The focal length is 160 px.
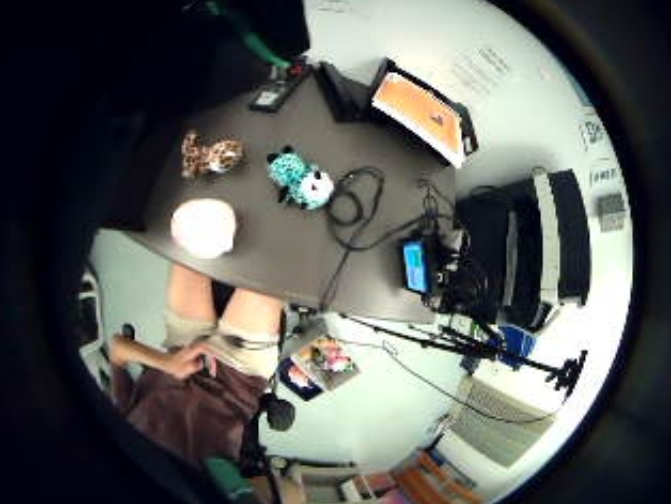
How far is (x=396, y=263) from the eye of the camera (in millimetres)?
397

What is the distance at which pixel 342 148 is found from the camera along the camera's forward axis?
1.196ft

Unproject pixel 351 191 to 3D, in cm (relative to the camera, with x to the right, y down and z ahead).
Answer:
(3.7, -14.3, 36.2)

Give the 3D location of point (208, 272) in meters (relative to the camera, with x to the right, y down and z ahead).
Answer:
(-0.270, 0.046, 0.287)

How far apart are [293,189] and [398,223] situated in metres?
0.272

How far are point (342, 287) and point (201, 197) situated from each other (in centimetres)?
38.1

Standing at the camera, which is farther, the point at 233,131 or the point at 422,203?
the point at 422,203

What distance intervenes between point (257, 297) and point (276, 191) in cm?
30.5

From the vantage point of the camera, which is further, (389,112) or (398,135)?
(398,135)

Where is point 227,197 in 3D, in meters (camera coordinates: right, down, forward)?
(-0.239, -0.117, 0.303)

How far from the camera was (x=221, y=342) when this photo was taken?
0.381 m

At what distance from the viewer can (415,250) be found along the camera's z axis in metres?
0.319

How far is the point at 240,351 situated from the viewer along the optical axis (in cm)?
38.2

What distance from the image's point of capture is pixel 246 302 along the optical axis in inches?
16.74

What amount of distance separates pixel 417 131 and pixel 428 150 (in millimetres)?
174

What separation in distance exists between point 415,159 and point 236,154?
0.484 metres

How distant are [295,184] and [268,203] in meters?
0.080

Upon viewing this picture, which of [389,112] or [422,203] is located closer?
[389,112]

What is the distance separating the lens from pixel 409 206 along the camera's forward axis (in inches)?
16.07

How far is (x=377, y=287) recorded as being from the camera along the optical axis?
384 millimetres

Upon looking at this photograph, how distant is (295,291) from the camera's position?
0.338 metres
